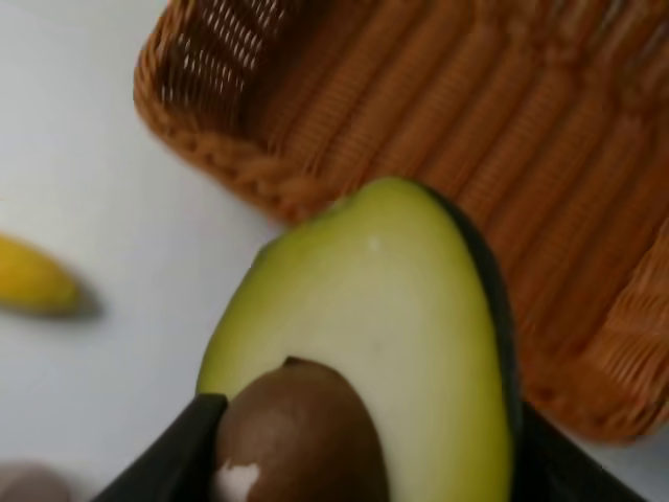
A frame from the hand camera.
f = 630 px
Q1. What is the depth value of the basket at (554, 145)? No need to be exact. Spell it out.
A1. thirty-five centimetres

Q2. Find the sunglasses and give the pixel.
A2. not found

